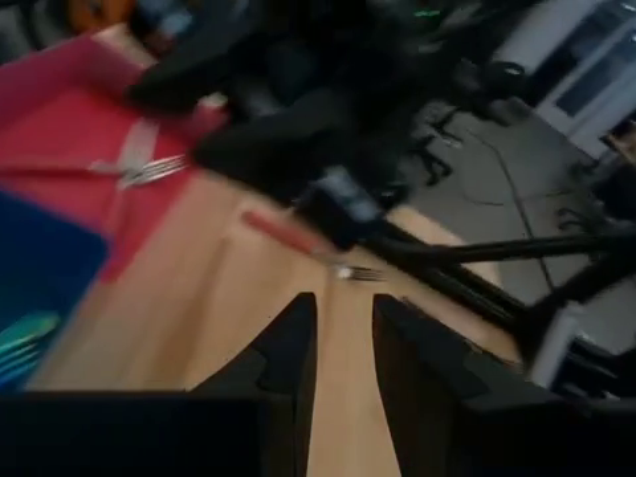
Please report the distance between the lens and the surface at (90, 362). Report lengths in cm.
roughly 31.7 centimeters

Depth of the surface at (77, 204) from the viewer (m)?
roughly 0.398 meters

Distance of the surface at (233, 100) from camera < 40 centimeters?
yep

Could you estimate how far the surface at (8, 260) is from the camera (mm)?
roughly 328 millimeters

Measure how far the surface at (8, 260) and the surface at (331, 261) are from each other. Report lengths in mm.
roughly 337 millimeters

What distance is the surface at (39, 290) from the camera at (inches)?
roughly 12.9 inches

